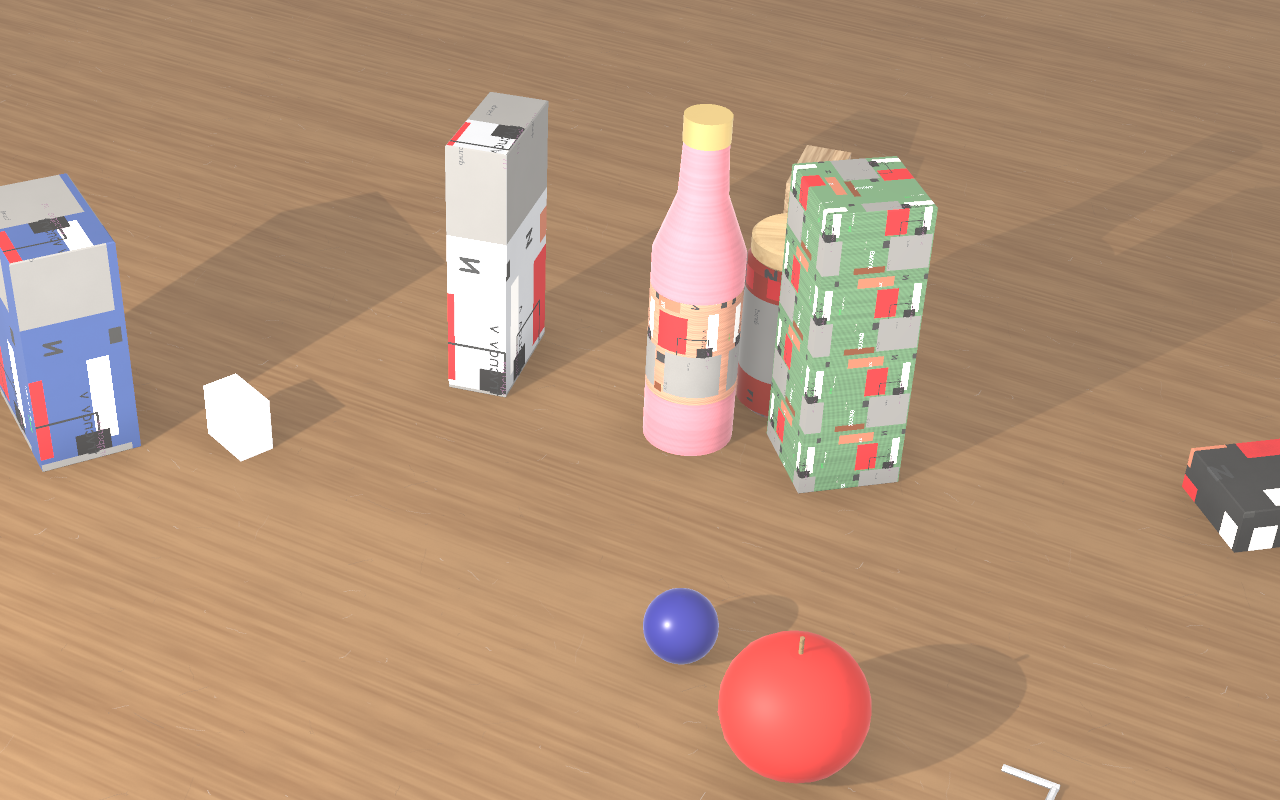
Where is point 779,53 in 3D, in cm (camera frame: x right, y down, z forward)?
(13.3, -33.0, 180.3)

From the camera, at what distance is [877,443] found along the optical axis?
3.957 ft

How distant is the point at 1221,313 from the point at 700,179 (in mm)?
494

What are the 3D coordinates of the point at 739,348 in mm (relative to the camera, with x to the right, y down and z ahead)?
(67, -35, 1277)

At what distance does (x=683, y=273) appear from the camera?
1.17 metres

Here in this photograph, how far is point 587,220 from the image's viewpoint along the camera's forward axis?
4.950 feet

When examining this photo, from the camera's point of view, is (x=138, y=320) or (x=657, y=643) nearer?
(x=657, y=643)

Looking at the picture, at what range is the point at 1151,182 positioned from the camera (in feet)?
5.27

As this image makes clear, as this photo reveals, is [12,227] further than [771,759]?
Yes

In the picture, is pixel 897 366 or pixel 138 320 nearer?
pixel 897 366

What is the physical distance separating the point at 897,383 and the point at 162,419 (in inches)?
19.00

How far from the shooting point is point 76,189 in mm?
1196

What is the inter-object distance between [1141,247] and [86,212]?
81.6cm

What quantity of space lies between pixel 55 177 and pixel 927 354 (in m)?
0.61

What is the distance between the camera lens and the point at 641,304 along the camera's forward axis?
140.3cm

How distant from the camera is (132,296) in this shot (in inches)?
54.43

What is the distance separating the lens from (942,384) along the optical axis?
1329mm

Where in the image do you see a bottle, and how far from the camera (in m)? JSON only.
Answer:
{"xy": [696, 297], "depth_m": 1.177}
